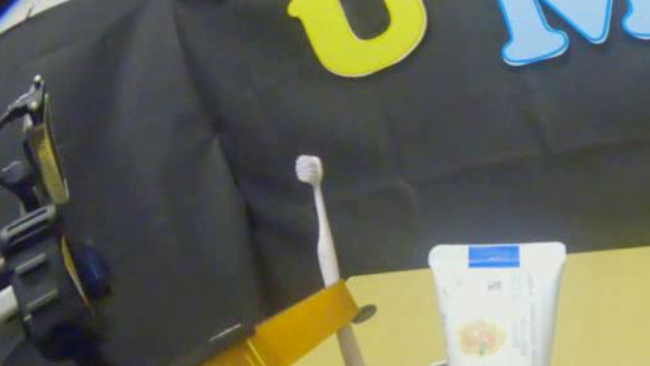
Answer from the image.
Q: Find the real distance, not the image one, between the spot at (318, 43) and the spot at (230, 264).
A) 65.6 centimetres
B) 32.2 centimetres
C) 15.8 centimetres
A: A
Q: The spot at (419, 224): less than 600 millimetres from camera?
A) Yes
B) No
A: B
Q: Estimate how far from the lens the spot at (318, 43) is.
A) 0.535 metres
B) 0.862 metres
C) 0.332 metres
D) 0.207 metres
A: B
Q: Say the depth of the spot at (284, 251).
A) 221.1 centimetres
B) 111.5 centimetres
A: B
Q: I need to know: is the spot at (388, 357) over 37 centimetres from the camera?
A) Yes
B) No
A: A
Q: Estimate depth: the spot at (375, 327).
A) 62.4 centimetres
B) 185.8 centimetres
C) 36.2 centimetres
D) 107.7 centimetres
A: A
